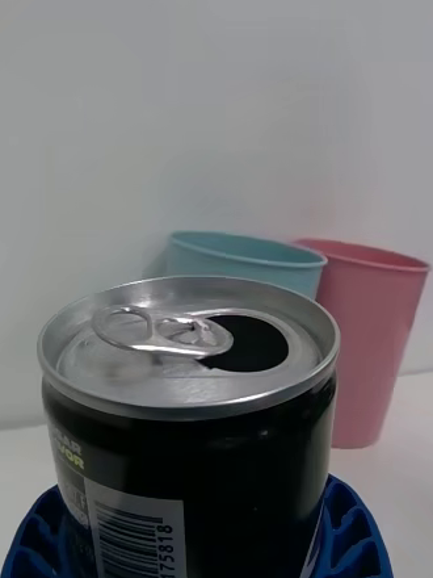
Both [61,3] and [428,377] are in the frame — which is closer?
[61,3]

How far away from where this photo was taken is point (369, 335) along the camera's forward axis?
57.6cm

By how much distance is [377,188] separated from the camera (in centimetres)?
72.8

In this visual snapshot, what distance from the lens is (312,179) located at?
666 mm

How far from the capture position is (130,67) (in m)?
0.514

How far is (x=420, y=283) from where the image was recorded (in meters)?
0.579

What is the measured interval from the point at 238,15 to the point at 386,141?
0.275 meters

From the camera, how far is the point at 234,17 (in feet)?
1.821

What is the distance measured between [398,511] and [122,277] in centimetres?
37.2

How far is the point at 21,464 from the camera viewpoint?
0.483 metres

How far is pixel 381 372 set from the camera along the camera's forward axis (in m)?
0.596

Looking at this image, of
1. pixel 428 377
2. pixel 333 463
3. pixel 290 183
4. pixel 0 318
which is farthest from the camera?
pixel 428 377

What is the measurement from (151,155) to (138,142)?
0.065 feet

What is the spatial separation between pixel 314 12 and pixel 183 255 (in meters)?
0.336

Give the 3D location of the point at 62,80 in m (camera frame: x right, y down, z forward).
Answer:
(-0.144, -0.193, 0.485)

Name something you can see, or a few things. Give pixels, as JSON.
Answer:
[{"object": "aluminum can", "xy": [189, 472]}]

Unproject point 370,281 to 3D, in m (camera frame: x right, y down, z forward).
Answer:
(0.165, -0.007, 0.558)

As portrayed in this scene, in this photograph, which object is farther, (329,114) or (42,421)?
(329,114)
